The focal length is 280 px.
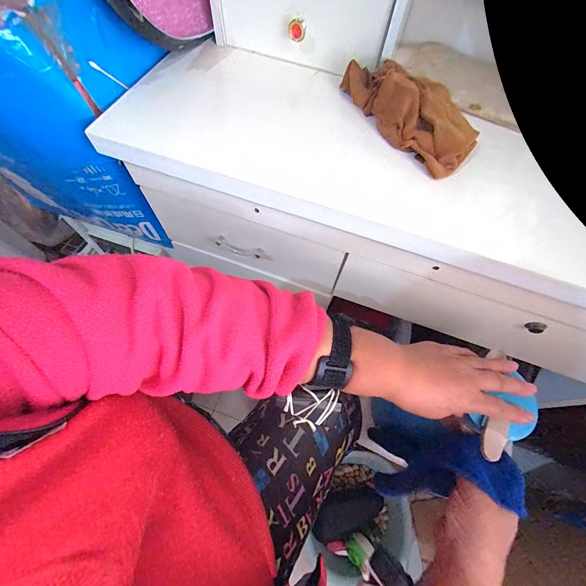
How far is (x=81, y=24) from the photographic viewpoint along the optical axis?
0.294 m

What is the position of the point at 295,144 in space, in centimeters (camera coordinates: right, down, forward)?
(0.4, -23.3, 44.5)

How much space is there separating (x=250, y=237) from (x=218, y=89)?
0.223m

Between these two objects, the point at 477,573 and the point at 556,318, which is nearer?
the point at 477,573

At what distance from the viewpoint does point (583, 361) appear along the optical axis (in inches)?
15.20

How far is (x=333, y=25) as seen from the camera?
366mm

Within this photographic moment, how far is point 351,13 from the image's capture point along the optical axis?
0.356m

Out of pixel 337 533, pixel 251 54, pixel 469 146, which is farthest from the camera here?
pixel 337 533

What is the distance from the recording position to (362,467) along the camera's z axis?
74.3cm

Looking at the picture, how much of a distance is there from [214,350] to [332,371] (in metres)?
0.106

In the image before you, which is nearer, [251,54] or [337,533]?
[251,54]

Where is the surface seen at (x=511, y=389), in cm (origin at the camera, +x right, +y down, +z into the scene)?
(23.8, 10.5, 30.8)

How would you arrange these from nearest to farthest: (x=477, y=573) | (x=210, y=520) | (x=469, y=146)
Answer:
1. (x=210, y=520)
2. (x=477, y=573)
3. (x=469, y=146)

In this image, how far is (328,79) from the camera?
39.6 cm

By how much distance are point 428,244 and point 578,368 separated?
333mm

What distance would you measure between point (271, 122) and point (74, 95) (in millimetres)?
245

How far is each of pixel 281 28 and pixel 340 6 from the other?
0.082 metres

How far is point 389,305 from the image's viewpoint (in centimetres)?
44.3

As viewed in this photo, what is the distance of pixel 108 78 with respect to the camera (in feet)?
1.110

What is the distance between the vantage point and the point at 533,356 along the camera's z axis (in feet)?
1.370

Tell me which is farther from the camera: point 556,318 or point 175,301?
point 556,318

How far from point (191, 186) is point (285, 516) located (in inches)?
16.59

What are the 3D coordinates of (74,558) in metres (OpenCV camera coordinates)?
(-0.111, 0.135, 0.144)
